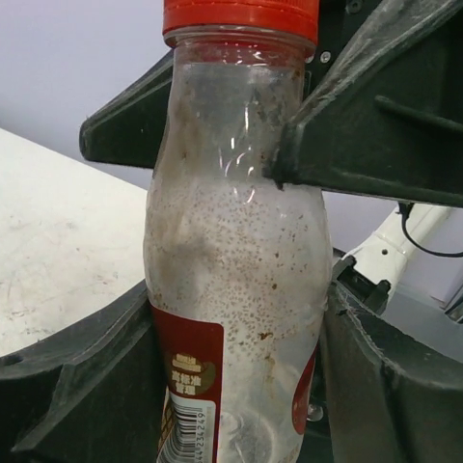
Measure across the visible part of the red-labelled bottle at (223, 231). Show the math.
Actual size ≈ 4.8 cm
Opposite edges: (146, 231), (327, 231)
Size in the image = 327 − 146 = 181 px
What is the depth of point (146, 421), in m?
0.108
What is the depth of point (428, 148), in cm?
12.7
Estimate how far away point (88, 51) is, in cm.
72.2
